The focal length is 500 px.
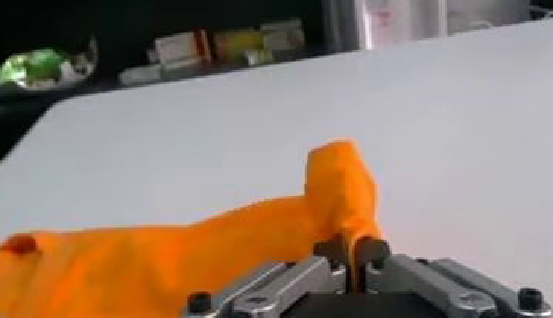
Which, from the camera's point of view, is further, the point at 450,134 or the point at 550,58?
the point at 550,58

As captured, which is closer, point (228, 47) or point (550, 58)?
point (550, 58)

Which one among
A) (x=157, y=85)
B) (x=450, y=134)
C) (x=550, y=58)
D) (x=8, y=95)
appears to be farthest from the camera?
(x=8, y=95)

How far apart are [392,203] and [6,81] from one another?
1.629 metres

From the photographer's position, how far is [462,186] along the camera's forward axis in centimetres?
34.7

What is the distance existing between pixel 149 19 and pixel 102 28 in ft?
0.554

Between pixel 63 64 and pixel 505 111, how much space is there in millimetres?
1521

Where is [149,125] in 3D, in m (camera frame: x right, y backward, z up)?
(-0.132, -0.538, 0.036)

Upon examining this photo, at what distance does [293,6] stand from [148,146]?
143.5 cm

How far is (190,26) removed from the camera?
5.989ft

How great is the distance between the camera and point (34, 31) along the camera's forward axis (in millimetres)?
1809

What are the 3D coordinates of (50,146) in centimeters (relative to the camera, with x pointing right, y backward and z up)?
(-22.9, -53.3, 1.3)

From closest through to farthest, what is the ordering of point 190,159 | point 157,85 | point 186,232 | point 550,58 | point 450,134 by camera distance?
point 186,232, point 450,134, point 190,159, point 550,58, point 157,85

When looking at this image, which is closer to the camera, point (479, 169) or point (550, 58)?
point (479, 169)

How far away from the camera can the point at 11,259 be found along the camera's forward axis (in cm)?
33.2

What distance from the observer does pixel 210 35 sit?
72.26 inches

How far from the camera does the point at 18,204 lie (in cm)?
43.6

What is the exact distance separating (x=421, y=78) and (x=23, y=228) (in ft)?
1.291

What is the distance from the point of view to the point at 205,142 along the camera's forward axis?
18.84 inches

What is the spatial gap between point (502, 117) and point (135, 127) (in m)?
0.363

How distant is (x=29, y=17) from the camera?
5.860 ft

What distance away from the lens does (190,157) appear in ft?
1.507

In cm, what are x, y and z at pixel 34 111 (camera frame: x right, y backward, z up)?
(-76.7, -165.7, 15.2)
